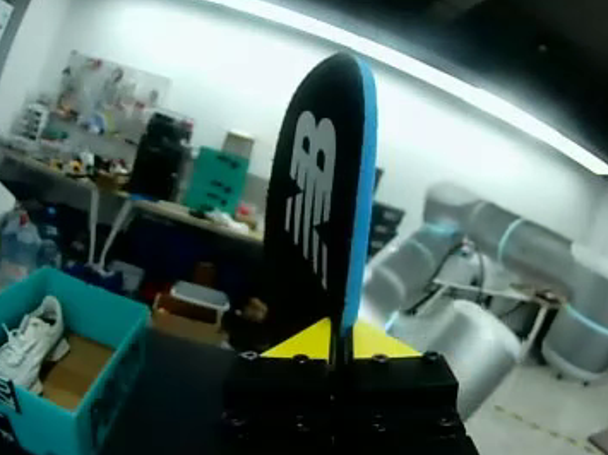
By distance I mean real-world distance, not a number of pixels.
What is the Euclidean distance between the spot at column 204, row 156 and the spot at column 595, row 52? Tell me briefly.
374 cm

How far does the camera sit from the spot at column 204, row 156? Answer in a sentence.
It's roughly 275 cm from the lens.

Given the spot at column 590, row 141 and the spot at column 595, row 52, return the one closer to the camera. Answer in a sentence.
I'd say the spot at column 595, row 52.

